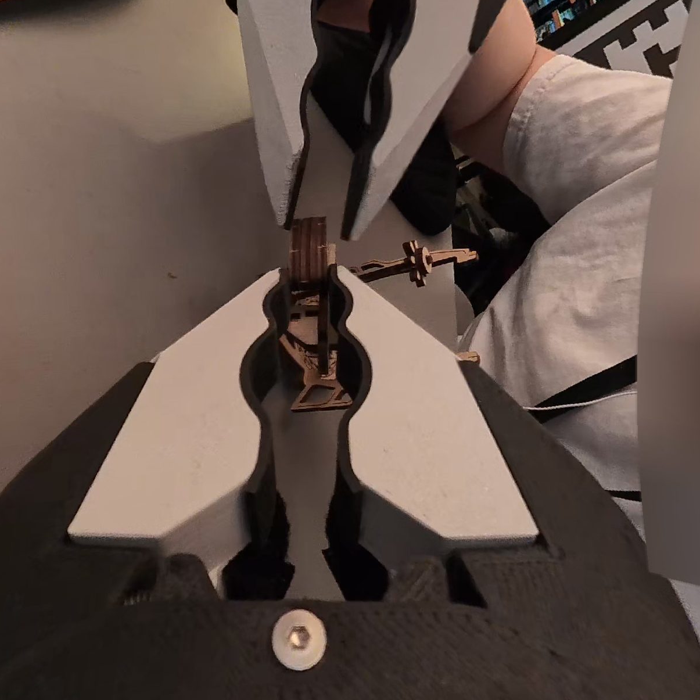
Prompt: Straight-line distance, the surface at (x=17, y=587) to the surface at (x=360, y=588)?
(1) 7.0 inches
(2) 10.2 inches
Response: 1

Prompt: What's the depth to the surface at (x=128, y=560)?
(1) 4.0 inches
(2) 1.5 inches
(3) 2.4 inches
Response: 3

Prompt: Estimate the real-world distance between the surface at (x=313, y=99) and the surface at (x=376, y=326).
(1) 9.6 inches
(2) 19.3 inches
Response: 1

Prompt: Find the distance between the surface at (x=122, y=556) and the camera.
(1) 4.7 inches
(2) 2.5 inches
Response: 2

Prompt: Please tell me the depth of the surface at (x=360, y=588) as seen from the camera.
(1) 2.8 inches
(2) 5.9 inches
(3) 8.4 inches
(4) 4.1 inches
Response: 3

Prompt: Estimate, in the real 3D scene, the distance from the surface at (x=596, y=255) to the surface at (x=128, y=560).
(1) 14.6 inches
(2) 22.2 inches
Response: 1

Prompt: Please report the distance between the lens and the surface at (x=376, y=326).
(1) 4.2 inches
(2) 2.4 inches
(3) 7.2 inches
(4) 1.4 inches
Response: 1

